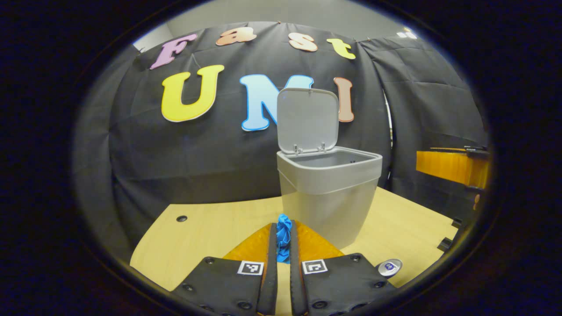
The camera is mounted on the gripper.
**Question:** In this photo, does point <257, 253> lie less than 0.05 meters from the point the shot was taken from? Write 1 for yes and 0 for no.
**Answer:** 0

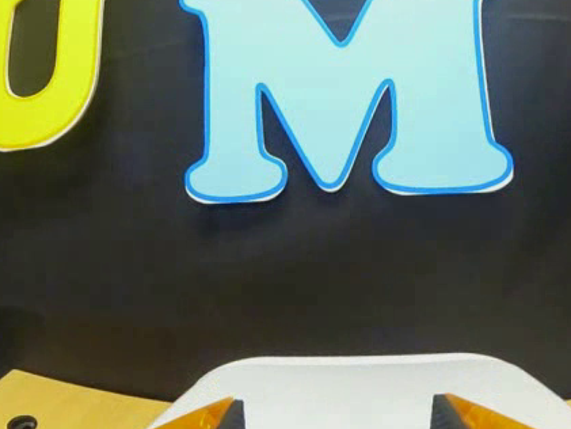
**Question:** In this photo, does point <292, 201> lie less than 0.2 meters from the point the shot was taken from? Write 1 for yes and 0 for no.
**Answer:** 0

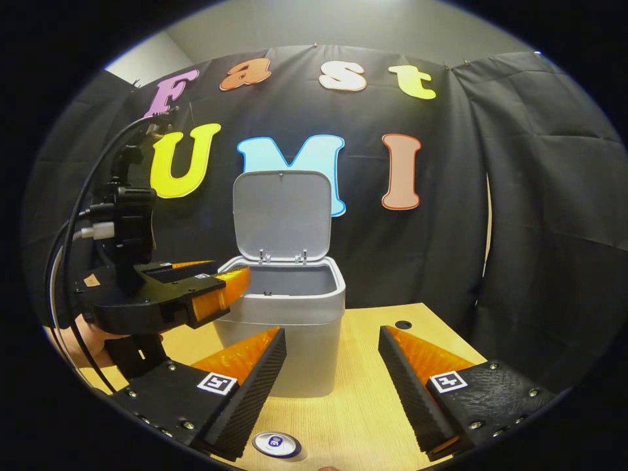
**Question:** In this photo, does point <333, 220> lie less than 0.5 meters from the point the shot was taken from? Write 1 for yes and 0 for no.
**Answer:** 0

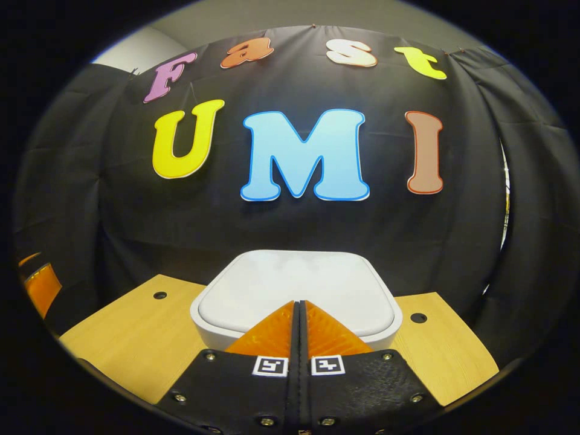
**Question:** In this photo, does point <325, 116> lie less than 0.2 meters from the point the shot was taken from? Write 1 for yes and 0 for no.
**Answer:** 0

